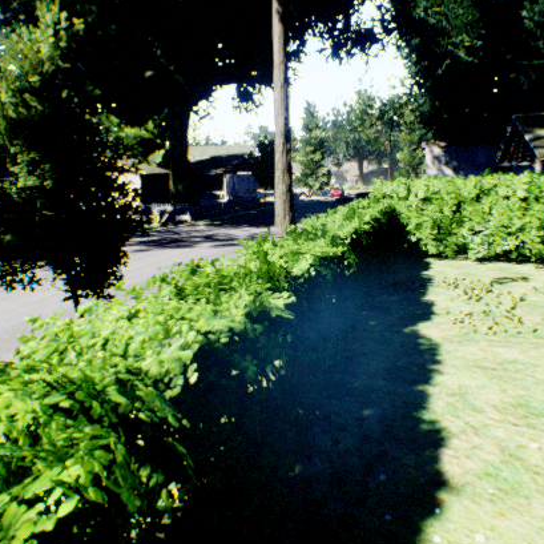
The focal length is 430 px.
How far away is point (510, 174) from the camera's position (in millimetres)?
13209

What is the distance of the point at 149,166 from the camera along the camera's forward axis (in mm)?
49861

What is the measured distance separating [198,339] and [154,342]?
0.27 metres

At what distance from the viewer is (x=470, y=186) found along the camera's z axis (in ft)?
45.0

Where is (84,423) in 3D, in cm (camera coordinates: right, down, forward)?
(-76, 62, 190)

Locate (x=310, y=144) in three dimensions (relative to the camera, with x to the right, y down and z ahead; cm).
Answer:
(682, -2170, 7082)

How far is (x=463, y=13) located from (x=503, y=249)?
3093 cm

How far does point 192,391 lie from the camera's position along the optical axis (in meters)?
2.89

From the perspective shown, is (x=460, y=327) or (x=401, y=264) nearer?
(x=460, y=327)

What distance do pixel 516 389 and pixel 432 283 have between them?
6.20m

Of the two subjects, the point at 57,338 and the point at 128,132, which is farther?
the point at 128,132

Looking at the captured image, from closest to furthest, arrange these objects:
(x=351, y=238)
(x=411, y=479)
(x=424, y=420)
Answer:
(x=411, y=479), (x=424, y=420), (x=351, y=238)

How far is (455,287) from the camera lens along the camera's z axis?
437 inches

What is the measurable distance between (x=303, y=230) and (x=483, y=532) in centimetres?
438

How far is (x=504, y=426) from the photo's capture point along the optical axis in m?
5.02

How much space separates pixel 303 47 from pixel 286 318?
42.1 m

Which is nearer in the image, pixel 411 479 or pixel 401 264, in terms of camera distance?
pixel 411 479

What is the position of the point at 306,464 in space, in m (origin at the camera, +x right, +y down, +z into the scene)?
(0.41, 2.10, 4.75)

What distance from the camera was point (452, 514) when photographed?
151 inches

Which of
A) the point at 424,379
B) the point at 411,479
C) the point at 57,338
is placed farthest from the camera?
the point at 424,379

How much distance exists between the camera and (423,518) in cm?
385

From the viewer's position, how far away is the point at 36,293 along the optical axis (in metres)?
13.9

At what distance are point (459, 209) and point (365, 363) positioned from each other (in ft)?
30.9
